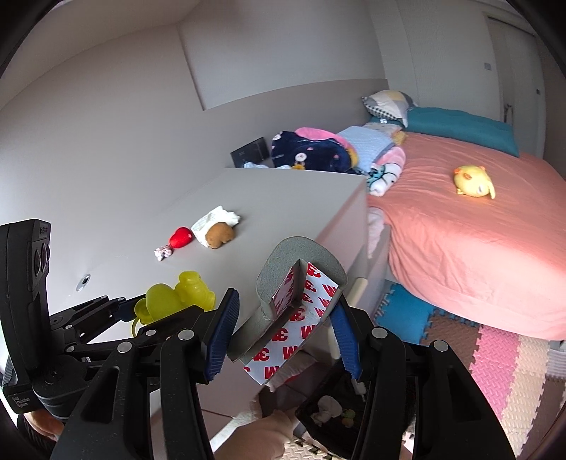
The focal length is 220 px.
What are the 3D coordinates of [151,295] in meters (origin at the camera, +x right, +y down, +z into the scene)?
(-0.106, 0.046, 0.148)

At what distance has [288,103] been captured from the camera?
0.850 meters

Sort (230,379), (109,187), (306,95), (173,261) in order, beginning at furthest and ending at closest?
(306,95), (109,187), (173,261), (230,379)

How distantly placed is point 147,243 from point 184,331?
449 mm

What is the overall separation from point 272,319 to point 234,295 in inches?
0.94

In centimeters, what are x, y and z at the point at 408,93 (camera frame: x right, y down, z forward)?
(155.1, -178.8, 189.6)

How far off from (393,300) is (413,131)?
4.489 feet

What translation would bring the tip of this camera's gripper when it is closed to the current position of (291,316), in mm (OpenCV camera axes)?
(3, 5, -18)

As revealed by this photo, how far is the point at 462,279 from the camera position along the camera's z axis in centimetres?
61.5

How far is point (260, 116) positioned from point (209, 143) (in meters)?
0.261

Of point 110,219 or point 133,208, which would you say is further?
point 133,208

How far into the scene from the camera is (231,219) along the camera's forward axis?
372mm

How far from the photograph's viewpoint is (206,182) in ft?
2.091

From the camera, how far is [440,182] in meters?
0.800

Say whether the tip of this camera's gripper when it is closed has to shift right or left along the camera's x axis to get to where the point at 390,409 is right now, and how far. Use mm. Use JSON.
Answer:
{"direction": "right", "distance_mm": 28}

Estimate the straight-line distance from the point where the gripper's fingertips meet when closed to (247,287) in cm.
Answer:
14.6

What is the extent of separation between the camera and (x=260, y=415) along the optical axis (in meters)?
0.593

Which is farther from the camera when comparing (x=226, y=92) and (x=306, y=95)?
(x=306, y=95)

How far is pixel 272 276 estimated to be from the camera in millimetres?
98

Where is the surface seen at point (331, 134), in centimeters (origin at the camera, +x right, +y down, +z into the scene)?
(18.2, -39.1, 74.1)

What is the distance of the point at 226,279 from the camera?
286mm

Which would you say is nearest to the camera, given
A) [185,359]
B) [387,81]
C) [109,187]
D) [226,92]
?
[185,359]

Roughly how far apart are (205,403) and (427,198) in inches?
37.16

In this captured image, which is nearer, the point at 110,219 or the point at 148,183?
the point at 110,219

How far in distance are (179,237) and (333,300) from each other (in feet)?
1.140

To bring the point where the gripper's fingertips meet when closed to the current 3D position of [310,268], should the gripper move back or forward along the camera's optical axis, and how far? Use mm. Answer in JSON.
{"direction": "back", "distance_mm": 29}

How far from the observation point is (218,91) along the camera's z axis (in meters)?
0.594
